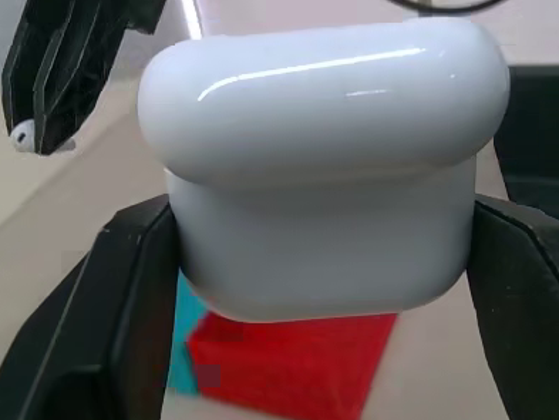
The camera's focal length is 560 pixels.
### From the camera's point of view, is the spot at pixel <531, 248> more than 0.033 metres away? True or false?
true

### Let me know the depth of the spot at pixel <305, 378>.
0.220 metres

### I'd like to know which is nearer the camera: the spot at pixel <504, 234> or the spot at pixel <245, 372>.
the spot at pixel <504, 234>

